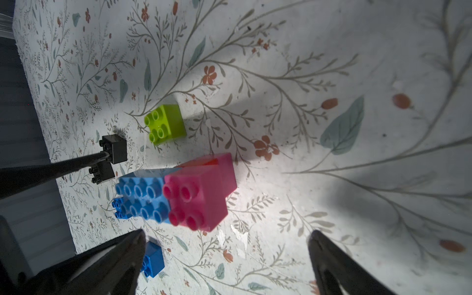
**Suppose the lime green brick near (164, 122) were placed in the pink brick near (194, 192)'s spot. Would it appear larger in the camera image than it does now?**
Yes

**If y increases upward from the bottom of the image, is the y of the pink brick near (194, 192) minus the y of the lime green brick near (164, 122) positive or negative?**
Negative

